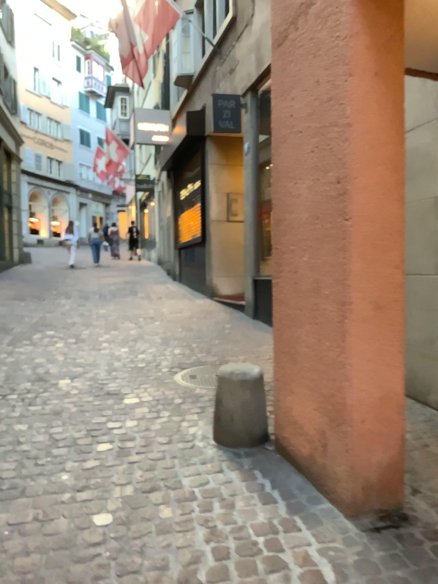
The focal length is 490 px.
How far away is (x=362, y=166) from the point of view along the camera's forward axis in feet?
6.75

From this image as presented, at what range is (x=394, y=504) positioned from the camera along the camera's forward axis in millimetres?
2113

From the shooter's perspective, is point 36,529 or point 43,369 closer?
point 36,529

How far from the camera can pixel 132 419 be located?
3.17 meters

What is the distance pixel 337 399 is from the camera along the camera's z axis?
2.11 meters

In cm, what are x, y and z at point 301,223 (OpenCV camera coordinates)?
(40, -30, 239)

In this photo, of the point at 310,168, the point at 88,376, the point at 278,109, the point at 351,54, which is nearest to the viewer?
the point at 351,54

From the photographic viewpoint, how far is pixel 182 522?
205 cm

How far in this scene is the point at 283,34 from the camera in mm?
2479

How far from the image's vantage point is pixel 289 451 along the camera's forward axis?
97.8 inches

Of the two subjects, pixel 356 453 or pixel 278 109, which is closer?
pixel 356 453

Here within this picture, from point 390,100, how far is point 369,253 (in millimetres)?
635

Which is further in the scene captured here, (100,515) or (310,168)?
(310,168)

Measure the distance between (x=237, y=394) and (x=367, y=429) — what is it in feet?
2.73

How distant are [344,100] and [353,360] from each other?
108 centimetres

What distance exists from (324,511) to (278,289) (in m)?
1.03

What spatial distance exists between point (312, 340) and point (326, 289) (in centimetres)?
30

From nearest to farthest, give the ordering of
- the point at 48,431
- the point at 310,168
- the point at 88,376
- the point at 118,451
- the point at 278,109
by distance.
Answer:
1. the point at 310,168
2. the point at 278,109
3. the point at 118,451
4. the point at 48,431
5. the point at 88,376

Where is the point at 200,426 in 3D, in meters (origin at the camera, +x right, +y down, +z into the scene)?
(-0.11, 0.87, 3.05)

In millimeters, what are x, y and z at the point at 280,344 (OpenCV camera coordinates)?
(320, 301, 2508)

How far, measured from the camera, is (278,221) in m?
2.56

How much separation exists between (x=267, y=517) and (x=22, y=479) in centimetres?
124

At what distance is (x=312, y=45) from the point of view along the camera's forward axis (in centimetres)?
226
